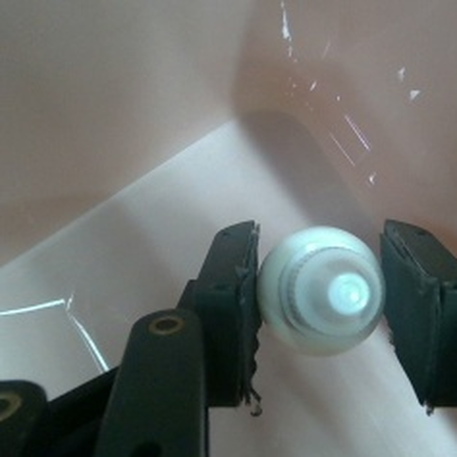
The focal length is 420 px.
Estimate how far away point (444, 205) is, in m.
0.150
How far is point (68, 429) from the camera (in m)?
0.061
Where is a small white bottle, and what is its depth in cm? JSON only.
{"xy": [321, 282], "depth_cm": 7.8}
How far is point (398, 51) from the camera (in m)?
0.158
